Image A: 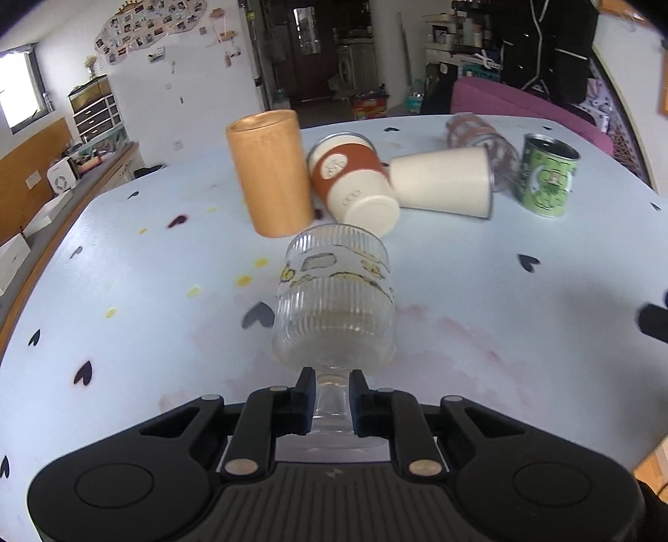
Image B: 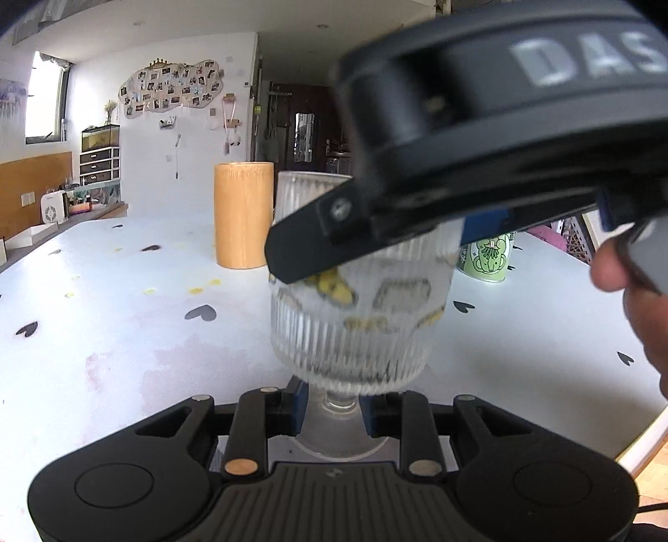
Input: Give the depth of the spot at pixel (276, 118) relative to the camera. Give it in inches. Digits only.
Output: 145.6
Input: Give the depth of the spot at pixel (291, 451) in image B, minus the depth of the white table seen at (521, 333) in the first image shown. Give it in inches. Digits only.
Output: -3.0
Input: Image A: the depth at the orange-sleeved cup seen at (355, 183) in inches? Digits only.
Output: 10.5
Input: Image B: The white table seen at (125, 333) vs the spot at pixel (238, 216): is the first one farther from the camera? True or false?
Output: false
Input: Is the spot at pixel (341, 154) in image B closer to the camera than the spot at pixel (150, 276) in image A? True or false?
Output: false
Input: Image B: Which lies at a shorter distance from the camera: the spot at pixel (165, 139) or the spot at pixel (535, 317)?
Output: spot at pixel (535, 317)
